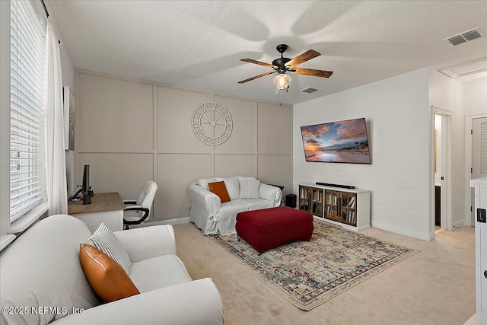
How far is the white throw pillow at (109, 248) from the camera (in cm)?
159.5
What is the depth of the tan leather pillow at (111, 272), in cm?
117.5
